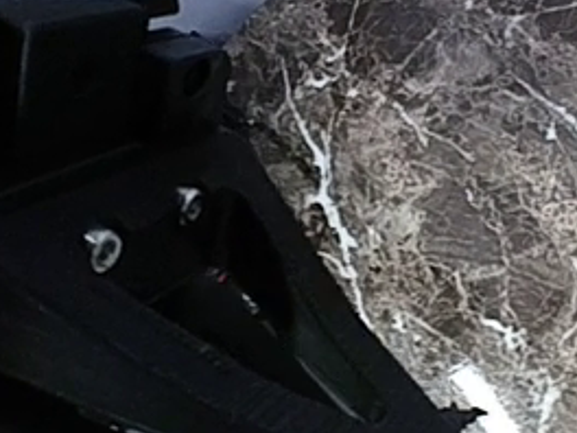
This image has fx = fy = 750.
Measured from the camera, the closer of the surface at (x=383, y=305) and the surface at (x=346, y=316) is the surface at (x=346, y=316).
In this image, the depth of the surface at (x=210, y=254) is roughly 14 centimeters.
In this image, the depth of the surface at (x=416, y=405) is roughly 11 centimeters.
The camera depth at the surface at (x=488, y=38) is 46 centimeters.
From the lens, the surface at (x=355, y=108) is about 52 centimeters away.
